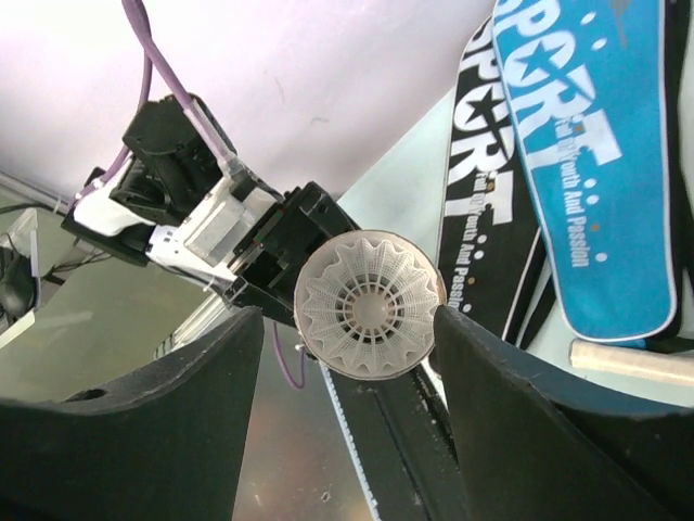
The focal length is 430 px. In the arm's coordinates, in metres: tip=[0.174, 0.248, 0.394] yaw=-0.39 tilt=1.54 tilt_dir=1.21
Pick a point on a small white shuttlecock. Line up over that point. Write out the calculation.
Small white shuttlecock: at (368, 299)
Spot straight below the gripper: (420, 357)
Error right in the picture ≈ -0.013 m
Error up in the picture ≈ 0.024 m
Picture right, in the arm's axes = (cos(yaw), sin(yaw)) = (cos(-0.39), sin(-0.39)) = (0.925, -0.380)
Picture up, in the arm's axes = (-sin(yaw), cos(yaw)) = (0.380, 0.925)
Move = error right · picture right + error up · picture up = -0.013 · (0.925, -0.380) + 0.024 · (0.380, 0.925) = (-0.003, 0.027) m
New position = tip + move = (0.174, 0.248) + (-0.003, 0.027) = (0.171, 0.275) m
Distance to move = √((-0.003)² + 0.027²) = 0.027 m
Lined up before moving (within 0.02 m)? 0.027 ≥ 0.02, so no
